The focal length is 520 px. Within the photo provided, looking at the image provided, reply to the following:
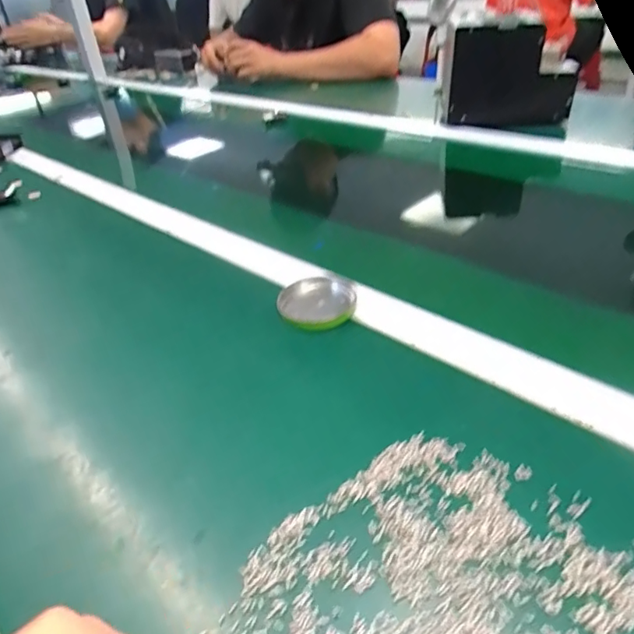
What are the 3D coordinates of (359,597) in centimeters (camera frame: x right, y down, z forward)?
(2.0, 13.3, 25.0)

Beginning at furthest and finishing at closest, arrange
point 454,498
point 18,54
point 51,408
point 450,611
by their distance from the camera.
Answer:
point 18,54 > point 51,408 > point 454,498 > point 450,611

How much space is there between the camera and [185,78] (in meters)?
1.395

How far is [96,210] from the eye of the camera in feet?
2.118

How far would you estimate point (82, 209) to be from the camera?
2.165 feet

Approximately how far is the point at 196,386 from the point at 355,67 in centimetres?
91.7

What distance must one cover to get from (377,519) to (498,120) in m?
0.719

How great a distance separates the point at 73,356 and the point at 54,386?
5.9cm

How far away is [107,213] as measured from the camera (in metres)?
0.635

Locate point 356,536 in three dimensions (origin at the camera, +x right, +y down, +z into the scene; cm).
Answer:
(2.0, 11.4, 27.3)

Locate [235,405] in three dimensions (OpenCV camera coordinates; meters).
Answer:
(-0.093, 0.101, 0.590)

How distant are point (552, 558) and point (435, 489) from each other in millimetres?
63

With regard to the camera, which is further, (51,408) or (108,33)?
(108,33)

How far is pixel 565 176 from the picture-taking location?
79.8 cm

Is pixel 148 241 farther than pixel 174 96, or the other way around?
pixel 174 96

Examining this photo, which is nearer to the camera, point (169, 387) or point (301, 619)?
point (301, 619)

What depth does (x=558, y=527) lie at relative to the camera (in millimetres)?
268

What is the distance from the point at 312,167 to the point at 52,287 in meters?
0.967

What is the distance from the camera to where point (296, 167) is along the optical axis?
144.6 centimetres

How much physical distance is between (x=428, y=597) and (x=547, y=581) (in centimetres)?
5.6

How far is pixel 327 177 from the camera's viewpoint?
1.515 metres

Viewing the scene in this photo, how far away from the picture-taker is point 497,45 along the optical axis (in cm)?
73.8

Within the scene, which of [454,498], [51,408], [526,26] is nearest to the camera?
[454,498]
